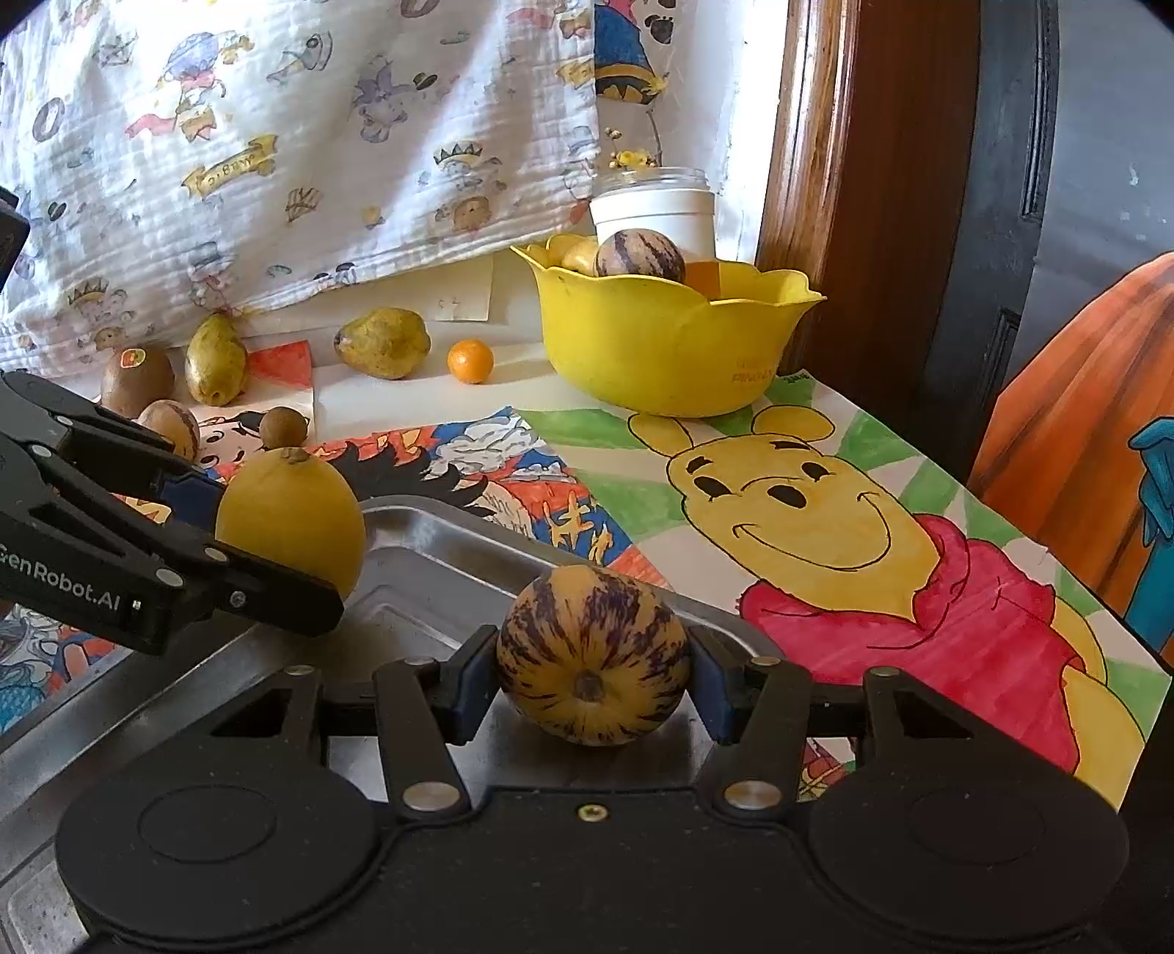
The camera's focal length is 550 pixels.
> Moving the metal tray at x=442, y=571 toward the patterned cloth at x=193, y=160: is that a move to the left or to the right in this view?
left
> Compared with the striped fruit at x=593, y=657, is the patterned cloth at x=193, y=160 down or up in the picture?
up
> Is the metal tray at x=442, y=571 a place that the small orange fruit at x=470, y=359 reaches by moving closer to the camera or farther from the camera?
closer
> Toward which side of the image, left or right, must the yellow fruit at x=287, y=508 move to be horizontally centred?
right
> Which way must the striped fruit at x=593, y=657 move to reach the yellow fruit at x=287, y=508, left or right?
left
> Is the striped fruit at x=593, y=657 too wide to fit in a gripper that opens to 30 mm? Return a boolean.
true
